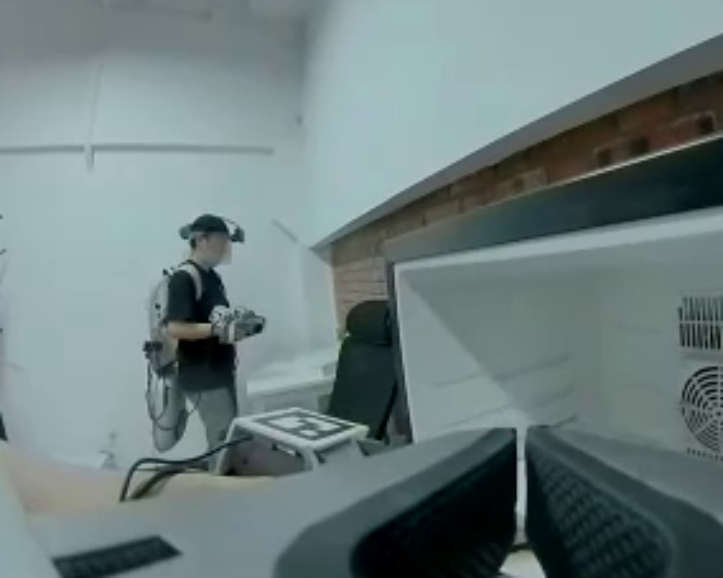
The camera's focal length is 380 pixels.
Camera distance of the point at (x=630, y=434)? Around 12.9 inches
Camera distance of the point at (x=716, y=429)? Around 8.7 inches
Camera distance of the point at (x=365, y=120)? Around 53.4 inches
Camera distance of the point at (x=436, y=80)? Around 32.2 inches
Camera distance of the point at (x=512, y=322)? Around 14.0 inches
Camera distance of the point at (x=324, y=289)? Around 111.0 inches
Can you tell how far the point at (x=192, y=105) is from the camera? Around 103.9 inches
How far would I have to move to get from the point at (x=436, y=80) to the point at (x=512, y=322) in a straight line? Around 27.3 inches
